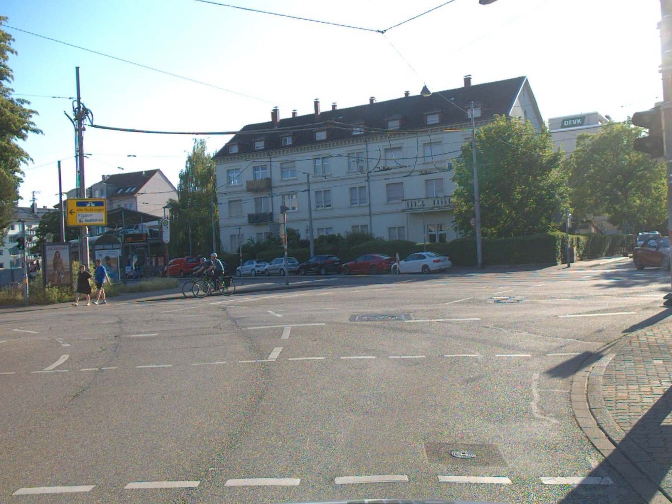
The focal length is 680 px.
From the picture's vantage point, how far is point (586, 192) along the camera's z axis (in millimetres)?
77802

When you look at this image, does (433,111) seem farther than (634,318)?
Yes

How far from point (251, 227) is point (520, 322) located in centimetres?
6896

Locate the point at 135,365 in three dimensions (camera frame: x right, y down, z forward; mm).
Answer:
(-2761, 1490, 9460)

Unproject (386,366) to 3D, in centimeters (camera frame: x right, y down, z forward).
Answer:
(65, 139, 865)

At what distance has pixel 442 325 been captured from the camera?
40.2ft

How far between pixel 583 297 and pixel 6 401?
13314mm

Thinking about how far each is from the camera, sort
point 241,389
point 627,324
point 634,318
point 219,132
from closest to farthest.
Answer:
point 241,389
point 627,324
point 634,318
point 219,132

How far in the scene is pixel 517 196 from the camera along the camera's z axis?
53.6m

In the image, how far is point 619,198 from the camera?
249ft

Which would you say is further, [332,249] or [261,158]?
[261,158]

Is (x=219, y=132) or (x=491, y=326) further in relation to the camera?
(x=219, y=132)

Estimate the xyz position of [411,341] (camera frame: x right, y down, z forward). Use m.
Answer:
(1.20, 1.34, 10.69)

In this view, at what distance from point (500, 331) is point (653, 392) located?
15.5 ft

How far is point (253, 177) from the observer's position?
261 feet

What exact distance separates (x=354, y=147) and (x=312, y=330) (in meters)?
61.6

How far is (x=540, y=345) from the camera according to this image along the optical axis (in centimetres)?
990

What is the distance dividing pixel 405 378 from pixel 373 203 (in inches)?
2525

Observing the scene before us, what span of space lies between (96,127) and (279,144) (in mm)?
46225

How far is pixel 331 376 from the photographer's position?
7.99 m

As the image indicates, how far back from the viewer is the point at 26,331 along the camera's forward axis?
1517 cm

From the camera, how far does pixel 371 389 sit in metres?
7.23

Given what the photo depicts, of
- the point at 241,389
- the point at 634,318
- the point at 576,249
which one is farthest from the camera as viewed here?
the point at 576,249
